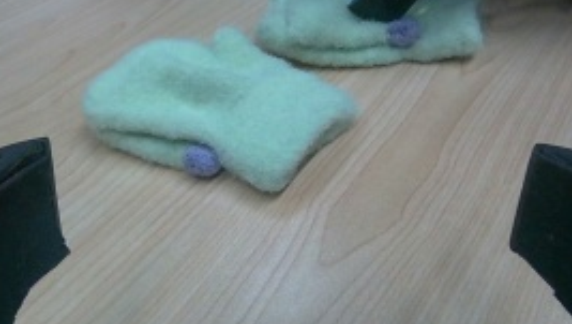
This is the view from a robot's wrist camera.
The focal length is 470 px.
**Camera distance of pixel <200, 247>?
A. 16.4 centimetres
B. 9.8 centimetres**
A.

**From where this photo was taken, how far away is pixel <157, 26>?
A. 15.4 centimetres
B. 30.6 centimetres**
B.

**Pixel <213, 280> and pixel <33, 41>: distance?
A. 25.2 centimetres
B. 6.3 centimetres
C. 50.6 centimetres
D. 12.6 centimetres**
A.

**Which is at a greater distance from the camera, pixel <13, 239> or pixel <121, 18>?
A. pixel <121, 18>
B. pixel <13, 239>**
A.

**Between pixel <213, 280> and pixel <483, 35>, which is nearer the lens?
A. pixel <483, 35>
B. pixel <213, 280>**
B.

